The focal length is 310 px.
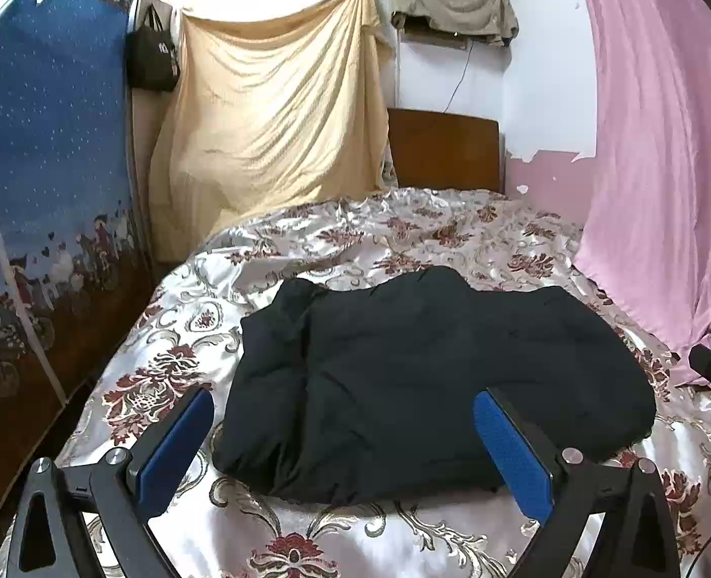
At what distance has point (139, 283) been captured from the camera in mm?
1026

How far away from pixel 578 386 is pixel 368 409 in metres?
0.231

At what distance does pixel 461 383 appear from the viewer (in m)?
0.256

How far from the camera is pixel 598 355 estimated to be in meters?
0.309

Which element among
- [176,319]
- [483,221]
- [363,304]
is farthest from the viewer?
[483,221]

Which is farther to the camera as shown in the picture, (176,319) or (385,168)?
(385,168)

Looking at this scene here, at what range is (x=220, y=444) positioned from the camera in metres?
0.222

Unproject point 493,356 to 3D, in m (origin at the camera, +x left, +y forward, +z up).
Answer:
(-0.134, 0.279, -0.064)

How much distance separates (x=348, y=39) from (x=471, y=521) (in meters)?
1.872

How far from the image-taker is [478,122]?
1.625 m

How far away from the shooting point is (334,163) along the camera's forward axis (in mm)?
1318

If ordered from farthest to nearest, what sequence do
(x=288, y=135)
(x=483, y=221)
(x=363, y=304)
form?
1. (x=288, y=135)
2. (x=483, y=221)
3. (x=363, y=304)

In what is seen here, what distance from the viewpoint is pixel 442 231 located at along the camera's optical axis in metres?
0.977

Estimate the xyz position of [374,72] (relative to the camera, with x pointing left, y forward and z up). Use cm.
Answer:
(-11.5, 144.7, 120.9)

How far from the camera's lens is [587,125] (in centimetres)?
94.4

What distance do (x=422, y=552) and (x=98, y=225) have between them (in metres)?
1.136

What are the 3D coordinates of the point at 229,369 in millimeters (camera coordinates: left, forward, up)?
(164, 377, -104)

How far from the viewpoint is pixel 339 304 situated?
1.204ft

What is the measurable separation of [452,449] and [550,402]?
0.112 meters

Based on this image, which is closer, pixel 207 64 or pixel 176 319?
pixel 176 319

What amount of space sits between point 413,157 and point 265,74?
0.942 metres

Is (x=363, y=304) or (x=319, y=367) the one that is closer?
(x=319, y=367)

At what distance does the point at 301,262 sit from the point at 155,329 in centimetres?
33.9
